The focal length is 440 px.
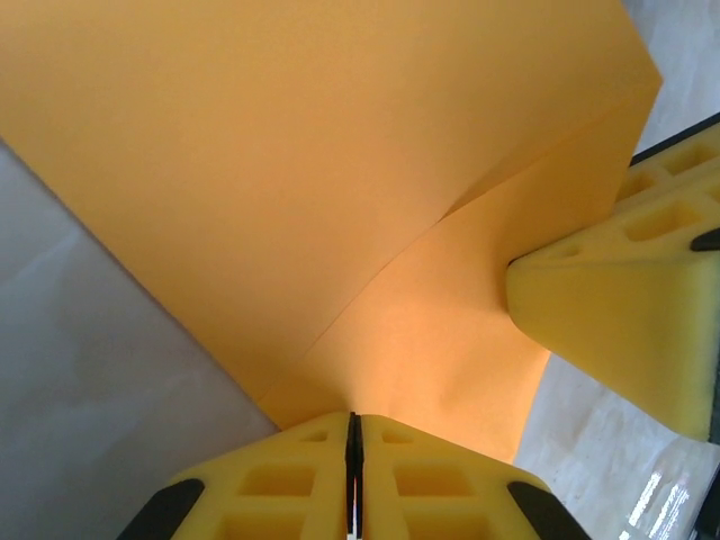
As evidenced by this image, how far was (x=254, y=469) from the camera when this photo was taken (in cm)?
7.0

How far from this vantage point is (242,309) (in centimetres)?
7.8

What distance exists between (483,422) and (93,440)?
0.295ft

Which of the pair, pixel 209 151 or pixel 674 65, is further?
pixel 674 65

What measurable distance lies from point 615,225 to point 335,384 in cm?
6.2

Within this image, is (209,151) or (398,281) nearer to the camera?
(209,151)

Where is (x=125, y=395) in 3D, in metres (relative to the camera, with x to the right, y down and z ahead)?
(-0.036, 0.019, 0.069)

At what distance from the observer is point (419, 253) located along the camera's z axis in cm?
9.7

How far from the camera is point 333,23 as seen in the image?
0.08 m

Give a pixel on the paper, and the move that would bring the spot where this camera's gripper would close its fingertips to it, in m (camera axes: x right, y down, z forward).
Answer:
(339, 169), offset (-0.003, -0.054, -0.009)

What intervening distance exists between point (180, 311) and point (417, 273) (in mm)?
50

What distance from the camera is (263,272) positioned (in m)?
0.08

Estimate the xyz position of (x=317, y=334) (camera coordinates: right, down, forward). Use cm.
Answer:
(-0.7, 1.2, 8.7)

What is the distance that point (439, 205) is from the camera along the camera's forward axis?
0.323ft

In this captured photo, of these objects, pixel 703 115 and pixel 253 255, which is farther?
pixel 703 115

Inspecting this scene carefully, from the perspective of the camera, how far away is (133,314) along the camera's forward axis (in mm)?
68

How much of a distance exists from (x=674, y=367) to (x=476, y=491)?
0.123 feet

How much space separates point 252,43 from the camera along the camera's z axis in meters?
0.07
